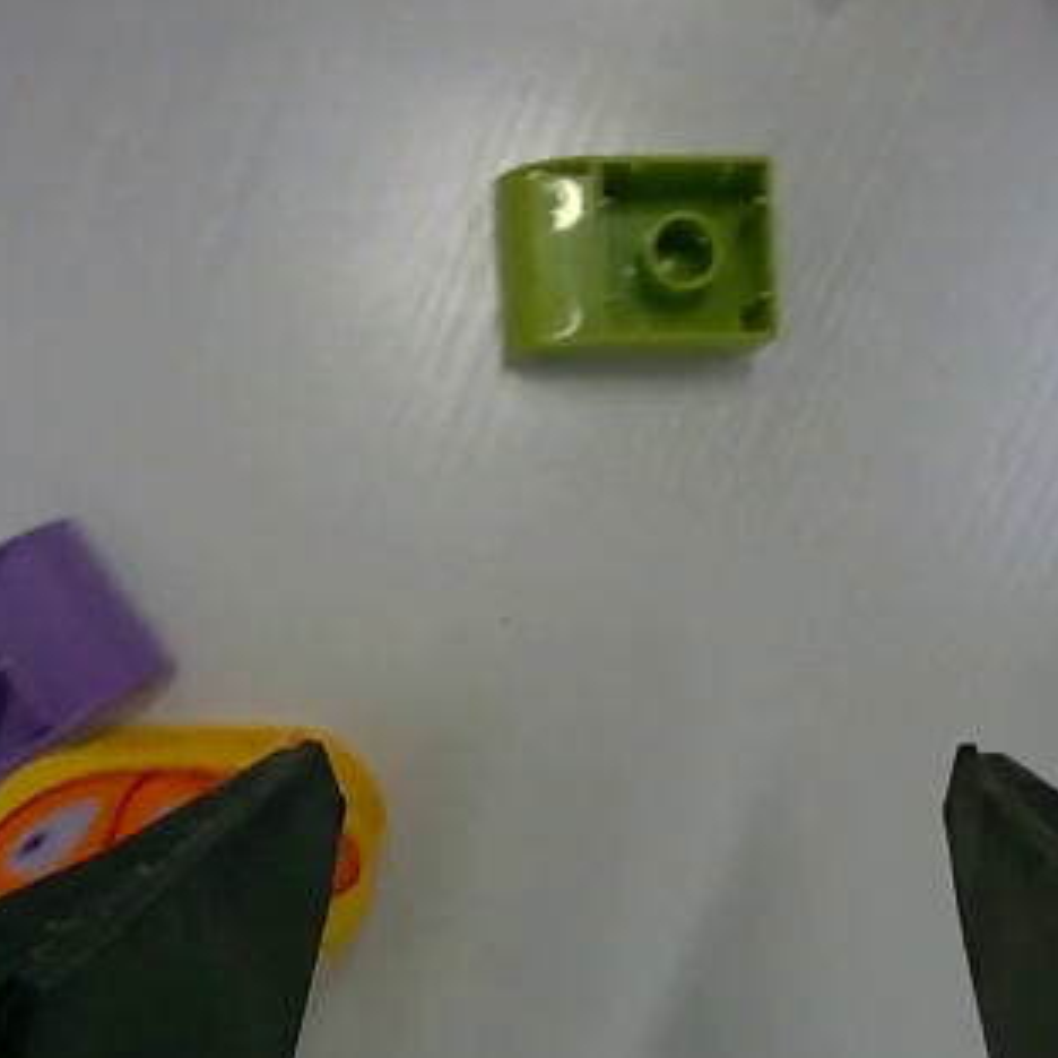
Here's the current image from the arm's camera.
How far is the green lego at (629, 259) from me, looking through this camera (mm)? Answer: Roughly 232 mm from the viewpoint.
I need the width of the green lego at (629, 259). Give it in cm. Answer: 3.4 cm, roughly.
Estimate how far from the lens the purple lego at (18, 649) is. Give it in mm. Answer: Around 214 mm.
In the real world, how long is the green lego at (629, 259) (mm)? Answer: Estimated 48 mm.
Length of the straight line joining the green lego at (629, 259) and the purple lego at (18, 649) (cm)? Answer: Around 12.1 cm, point to point.
